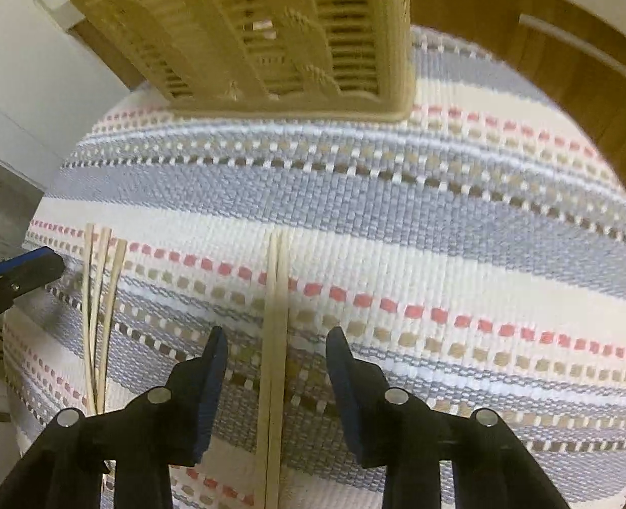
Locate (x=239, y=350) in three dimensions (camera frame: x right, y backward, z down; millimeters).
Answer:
(-40, -164, 53)

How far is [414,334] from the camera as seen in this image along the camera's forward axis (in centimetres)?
14.9

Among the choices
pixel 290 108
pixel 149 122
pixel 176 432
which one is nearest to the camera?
pixel 176 432

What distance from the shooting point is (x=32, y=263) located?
140 millimetres

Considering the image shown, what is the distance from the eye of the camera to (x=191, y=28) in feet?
0.42

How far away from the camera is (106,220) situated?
21.5 cm

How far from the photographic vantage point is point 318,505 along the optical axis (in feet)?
0.42

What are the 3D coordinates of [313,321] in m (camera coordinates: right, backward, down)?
(0.001, -0.161, 0.035)

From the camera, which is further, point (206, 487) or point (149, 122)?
point (149, 122)

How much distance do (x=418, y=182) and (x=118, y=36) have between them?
213 millimetres

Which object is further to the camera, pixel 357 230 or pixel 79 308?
pixel 79 308

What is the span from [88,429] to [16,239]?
60.0cm

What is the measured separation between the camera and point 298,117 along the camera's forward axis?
0.20 metres

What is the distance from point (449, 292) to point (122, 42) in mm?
253

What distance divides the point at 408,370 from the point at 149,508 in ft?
0.43

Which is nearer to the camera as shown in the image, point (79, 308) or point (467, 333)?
point (467, 333)

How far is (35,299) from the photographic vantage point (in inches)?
8.46

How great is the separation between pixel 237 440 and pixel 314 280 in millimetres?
101

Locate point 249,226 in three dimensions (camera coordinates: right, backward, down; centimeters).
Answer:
(-3.8, -18.5, -1.7)

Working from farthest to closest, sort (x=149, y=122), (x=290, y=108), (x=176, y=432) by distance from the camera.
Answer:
(x=149, y=122), (x=290, y=108), (x=176, y=432)

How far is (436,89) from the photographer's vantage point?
18.6 centimetres

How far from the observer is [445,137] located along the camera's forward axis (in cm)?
17.5

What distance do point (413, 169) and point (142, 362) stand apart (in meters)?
0.21
